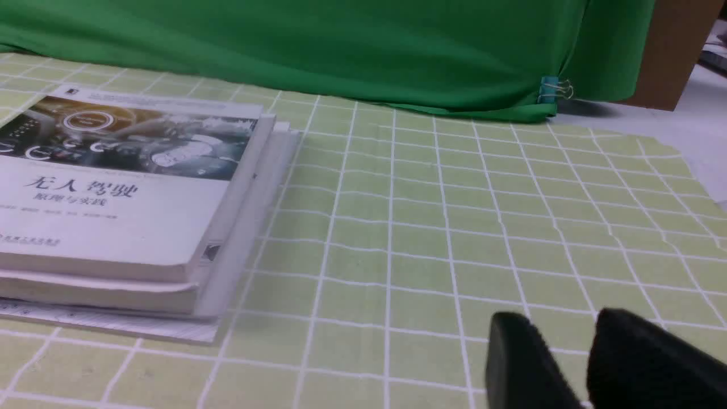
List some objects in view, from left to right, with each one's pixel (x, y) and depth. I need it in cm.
- white book: [95, 183]; 37.4 cm
- white book: [233, 232]; 37.2 cm
- green cloth: [488, 59]; 59.3 cm
- blue binder clip: [551, 89]; 60.0 cm
- green cloth: [604, 65]; 60.6 cm
- brown cardboard box: [679, 30]; 61.7 cm

